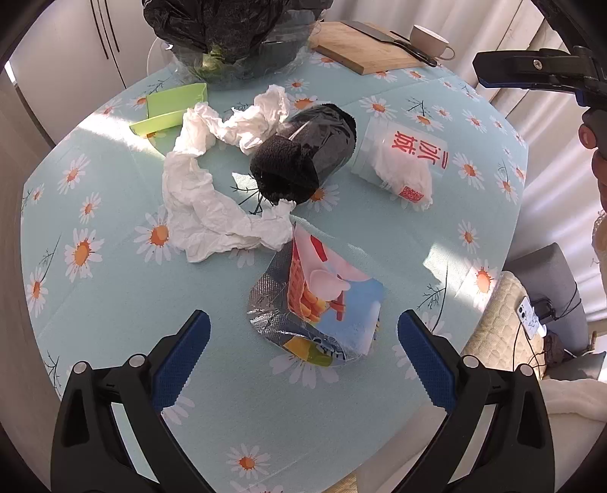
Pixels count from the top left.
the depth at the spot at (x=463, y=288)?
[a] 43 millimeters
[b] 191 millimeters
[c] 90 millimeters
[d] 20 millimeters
b
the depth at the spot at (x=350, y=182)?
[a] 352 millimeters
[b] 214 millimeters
b
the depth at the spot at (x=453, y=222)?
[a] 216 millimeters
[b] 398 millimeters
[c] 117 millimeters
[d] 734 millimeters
a
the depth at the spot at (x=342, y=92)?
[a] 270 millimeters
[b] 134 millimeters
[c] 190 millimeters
a
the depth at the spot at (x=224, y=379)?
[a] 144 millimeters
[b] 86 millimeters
a
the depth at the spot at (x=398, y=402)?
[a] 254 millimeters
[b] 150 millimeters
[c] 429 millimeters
b
